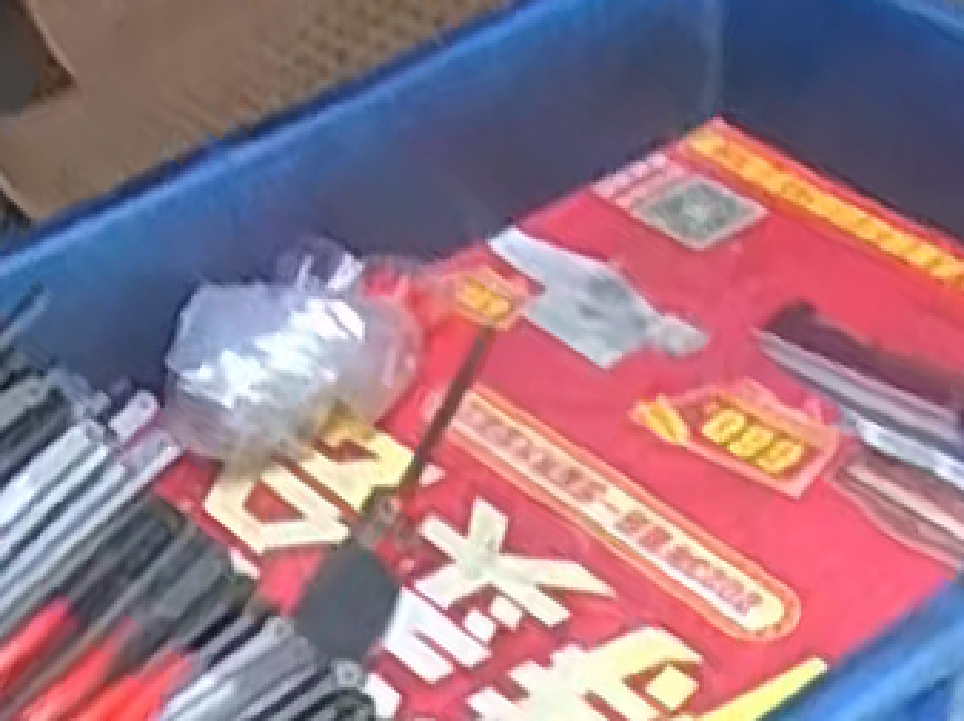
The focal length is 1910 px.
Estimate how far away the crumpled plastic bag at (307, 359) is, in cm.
54.7
